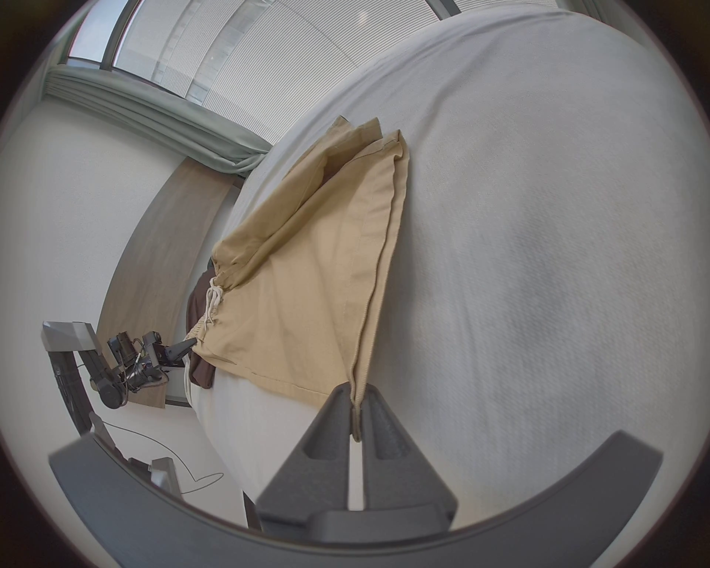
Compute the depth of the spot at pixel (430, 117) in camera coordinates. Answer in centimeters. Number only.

15.5

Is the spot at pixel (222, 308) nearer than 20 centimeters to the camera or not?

no

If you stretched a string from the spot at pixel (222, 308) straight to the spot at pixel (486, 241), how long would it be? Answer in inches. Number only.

16.1

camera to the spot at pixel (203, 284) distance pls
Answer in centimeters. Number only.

50.4

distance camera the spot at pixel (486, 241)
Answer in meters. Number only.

0.095

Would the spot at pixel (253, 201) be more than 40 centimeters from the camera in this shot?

yes

